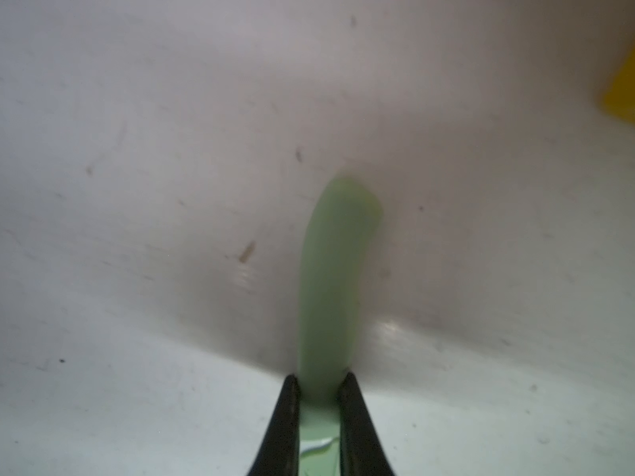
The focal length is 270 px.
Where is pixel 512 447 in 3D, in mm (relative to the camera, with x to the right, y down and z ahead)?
(73, 73, 101)

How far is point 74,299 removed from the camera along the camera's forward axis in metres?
0.090

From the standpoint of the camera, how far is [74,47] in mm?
65

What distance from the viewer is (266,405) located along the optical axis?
103 millimetres

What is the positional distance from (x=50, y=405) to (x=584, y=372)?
0.200 m

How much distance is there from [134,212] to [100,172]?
0.043ft

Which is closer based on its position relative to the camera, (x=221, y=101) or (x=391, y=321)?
(x=221, y=101)

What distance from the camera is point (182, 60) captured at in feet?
0.212

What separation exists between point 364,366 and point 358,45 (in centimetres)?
9.1

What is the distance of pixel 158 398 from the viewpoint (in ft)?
0.340

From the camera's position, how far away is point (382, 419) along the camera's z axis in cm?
10.2

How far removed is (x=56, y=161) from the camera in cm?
7.5

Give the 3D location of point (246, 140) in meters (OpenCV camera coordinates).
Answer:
(-0.019, -0.024, 0.070)

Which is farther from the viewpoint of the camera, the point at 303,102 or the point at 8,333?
the point at 8,333

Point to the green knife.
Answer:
(335, 280)

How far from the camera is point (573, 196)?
71 mm

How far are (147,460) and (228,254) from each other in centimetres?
10.4
